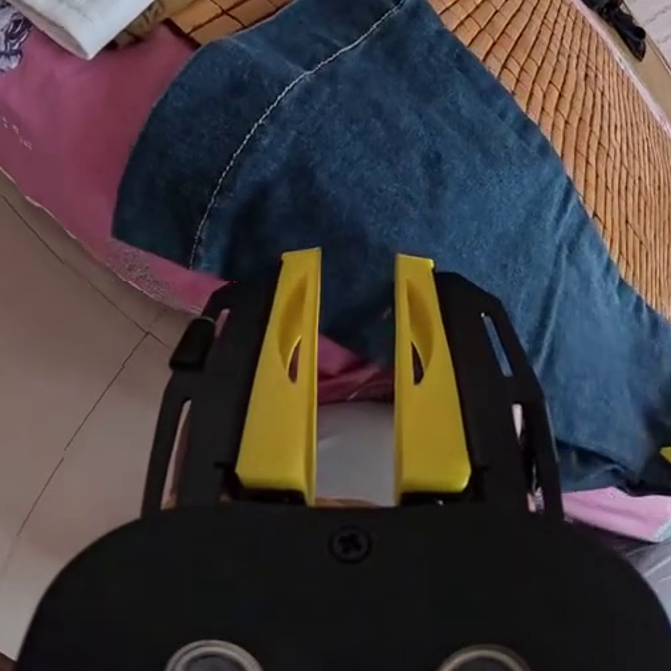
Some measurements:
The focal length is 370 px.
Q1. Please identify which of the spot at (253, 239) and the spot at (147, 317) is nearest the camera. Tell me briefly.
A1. That's the spot at (253, 239).

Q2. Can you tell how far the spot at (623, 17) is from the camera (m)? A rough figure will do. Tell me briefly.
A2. I'd estimate 0.76 m.

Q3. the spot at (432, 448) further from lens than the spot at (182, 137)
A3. No

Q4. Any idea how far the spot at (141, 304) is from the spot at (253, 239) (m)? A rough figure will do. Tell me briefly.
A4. Somewhere around 0.71 m.

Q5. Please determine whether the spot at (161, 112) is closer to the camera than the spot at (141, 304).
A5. Yes

